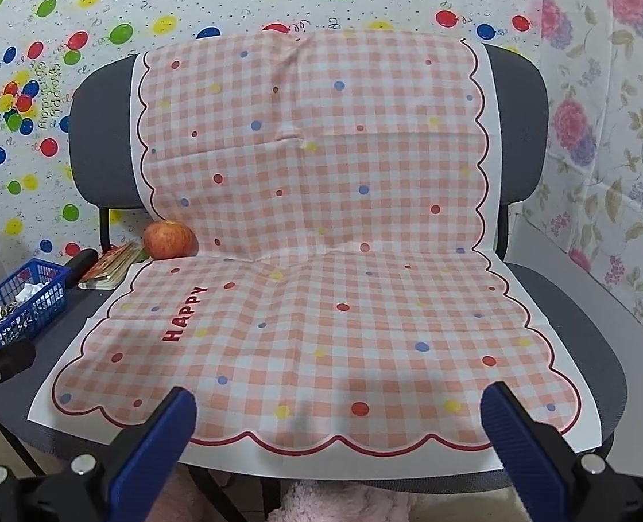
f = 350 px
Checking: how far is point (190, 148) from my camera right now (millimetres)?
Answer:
Roughly 501 mm from the viewpoint.
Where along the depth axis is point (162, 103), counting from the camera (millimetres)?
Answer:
487 mm from the camera.
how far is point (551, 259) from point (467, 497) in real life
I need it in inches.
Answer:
22.5 in or so.
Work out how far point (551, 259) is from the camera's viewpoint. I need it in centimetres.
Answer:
Approximately 69.8 cm.
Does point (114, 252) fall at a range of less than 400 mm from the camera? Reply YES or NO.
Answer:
NO
